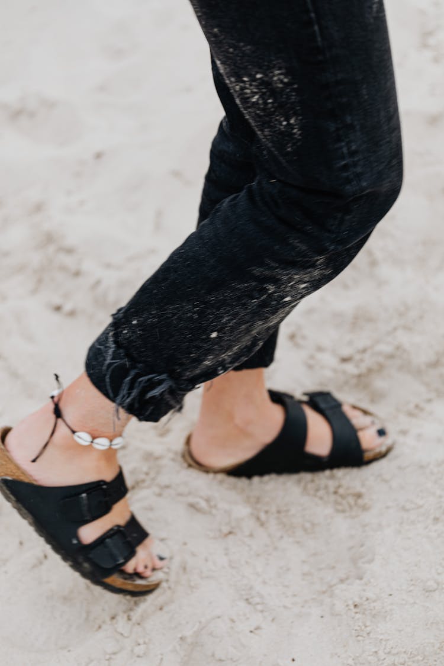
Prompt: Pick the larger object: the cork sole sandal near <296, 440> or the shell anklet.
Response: The cork sole sandal.

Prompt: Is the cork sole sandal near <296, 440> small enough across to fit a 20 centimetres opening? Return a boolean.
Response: True

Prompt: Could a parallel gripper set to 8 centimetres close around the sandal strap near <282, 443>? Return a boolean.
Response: True

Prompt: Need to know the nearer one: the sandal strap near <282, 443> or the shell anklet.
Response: The shell anklet.

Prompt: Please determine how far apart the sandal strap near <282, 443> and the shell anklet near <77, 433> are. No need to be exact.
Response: 28 centimetres.

